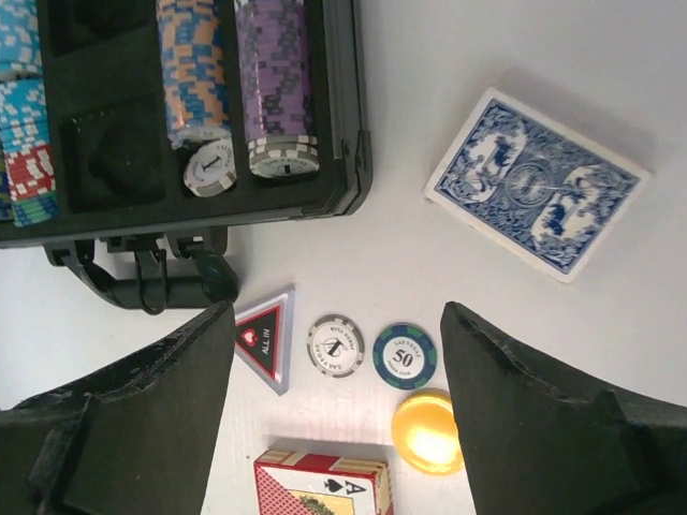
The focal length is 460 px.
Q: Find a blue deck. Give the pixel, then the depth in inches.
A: x=536, y=182, 9.0 inches
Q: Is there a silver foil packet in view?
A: nope
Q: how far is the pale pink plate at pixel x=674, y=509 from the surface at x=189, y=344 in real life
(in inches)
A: I can't tell, because I don't see any pale pink plate.
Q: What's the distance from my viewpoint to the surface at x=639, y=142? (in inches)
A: 8.8 inches
